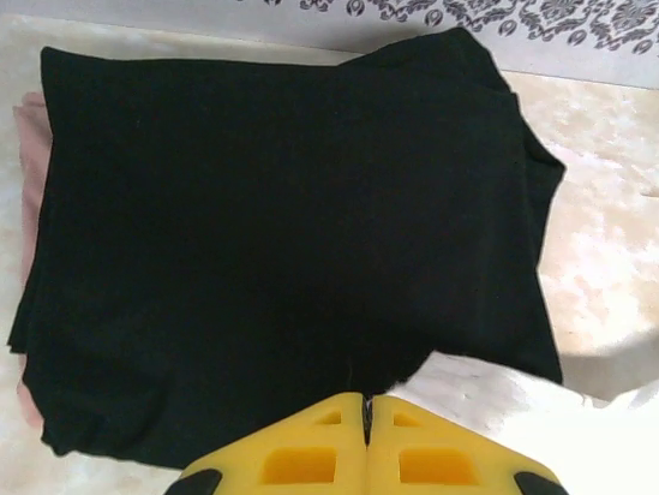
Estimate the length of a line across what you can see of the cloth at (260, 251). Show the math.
Actual size ≈ 30.9 cm
Opposite edges: (32, 262), (542, 238)
Size in the image = √((542 − 32)² + (262 − 238)²) = 511 px
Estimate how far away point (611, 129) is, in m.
0.398
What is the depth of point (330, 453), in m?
0.071
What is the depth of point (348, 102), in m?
0.279
